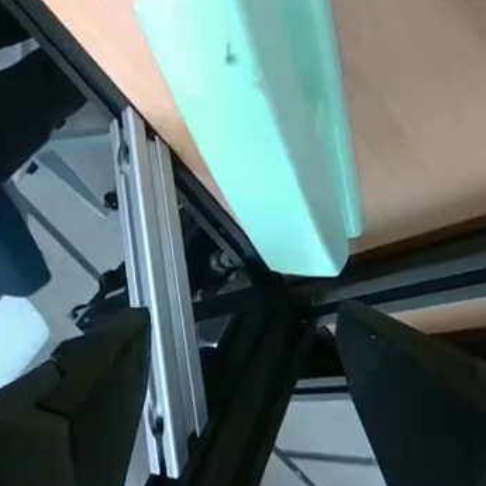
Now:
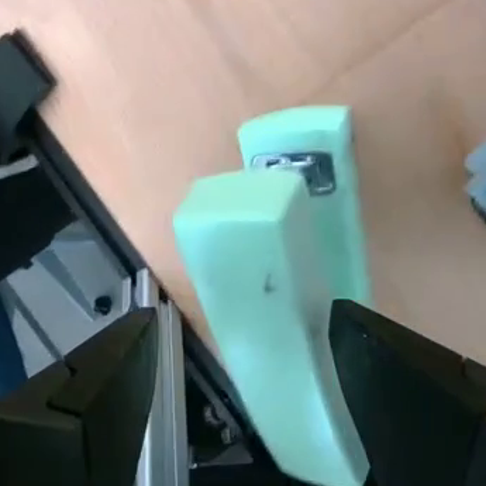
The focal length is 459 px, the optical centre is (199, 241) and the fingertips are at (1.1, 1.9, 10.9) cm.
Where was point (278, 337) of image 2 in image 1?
[243, 112]
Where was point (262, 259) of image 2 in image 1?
[220, 26]
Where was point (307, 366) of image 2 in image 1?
[276, 143]
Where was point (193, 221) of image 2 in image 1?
out of view
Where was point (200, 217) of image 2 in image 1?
out of view
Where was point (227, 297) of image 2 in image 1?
[190, 75]
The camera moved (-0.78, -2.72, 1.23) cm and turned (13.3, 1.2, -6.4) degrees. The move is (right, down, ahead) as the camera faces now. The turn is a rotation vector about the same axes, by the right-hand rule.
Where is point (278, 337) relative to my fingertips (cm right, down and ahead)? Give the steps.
In image 1: (243, 112)
Lens distortion: small
With the camera's turn undone = (243, 112) rotated by (-13.3, -1.2, 6.4) degrees = (240, 227)
Parallax in y = 227 - 337 = -110 px
Pixels from centre = 227 - 241 = -14 px
Depth = (focal length * move down - pixels from centre * move ahead) / parallax = (459 * (-2.72) - (-14) * 1.23) / (-110) = (-1248.48 - (-17.22)) / (-110) = -1231.26 / (-110) = 11.2 cm
Right of the camera = (x - centre x) * depth / focal length = (278 - 199) * 11.2 / 459 = 1.9 cm
Down from the camera = (y - centre y) * depth / focal length = (337 - 241) * 11.2 / 459 = 2.3 cm
Offset = (right, down, depth) - fingertips = (1.9, 2.3, 11.2) - (1.1, 1.9, 10.9) = (0.8, 0.4, 0.3) cm
Between the fingers? yes
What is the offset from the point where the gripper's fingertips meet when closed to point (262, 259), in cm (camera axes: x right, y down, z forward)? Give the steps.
In image 1: (220, 26)
Lens distortion: small
With the camera's turn undone = (220, 26) rotated by (-13.3, -1.2, 6.4) degrees = (226, 148)
Parallax in y = 148 - 259 = -111 px
Pixels from centre = 148 - 241 = -93 px
Depth = (focal length * move down - pixels from centre * move ahead) / parallax = (459 * (-2.72) - (-93) * 1.23) / (-111) = (-1248.48 - (-114.39)) / (-111) = -1134.09 / (-111) = 10.2 cm
Right of the camera = (x - centre x) * depth / focal length = (262 - 199) * 10.2 / 459 = 1.4 cm
Down from the camera = (y - centre y) * depth / focal length = (259 - 241) * 10.2 / 459 = 0.4 cm
Offset = (right, down, depth) - fingertips = (1.4, 0.4, 10.2) - (1.1, 1.9, 10.9) = (0.3, -1.5, -0.7) cm
Between the fingers? maybe
